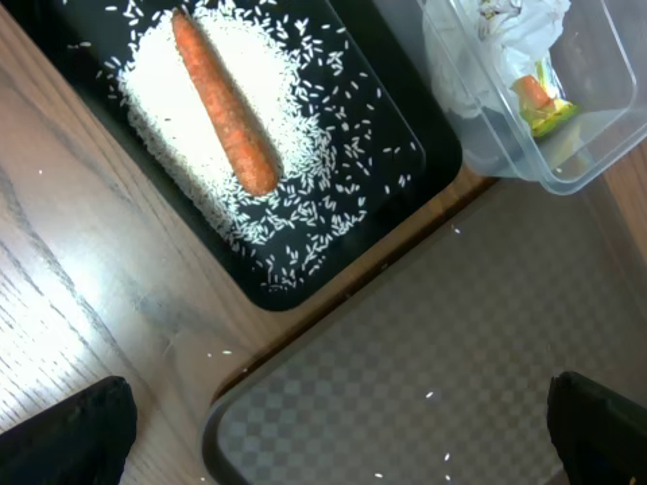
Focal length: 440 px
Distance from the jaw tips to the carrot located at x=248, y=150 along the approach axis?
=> 21.8cm in the pointing direction.
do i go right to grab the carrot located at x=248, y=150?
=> No
